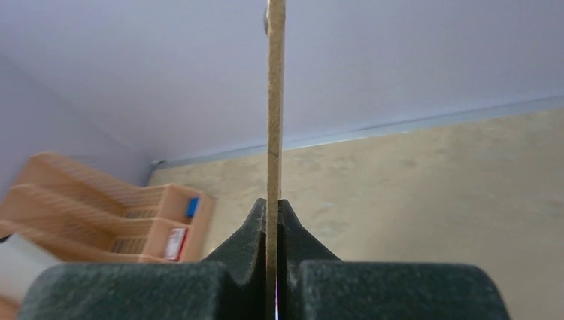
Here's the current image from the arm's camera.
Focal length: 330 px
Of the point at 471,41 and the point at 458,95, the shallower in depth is the point at 471,41.
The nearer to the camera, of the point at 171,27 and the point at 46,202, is the point at 171,27.
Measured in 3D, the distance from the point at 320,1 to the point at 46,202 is 701 mm.
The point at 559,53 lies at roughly 469 mm from the camera.
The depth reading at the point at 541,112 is 511 mm.
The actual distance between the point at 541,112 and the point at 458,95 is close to 119 mm.
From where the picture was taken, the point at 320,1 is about 470 mm away.
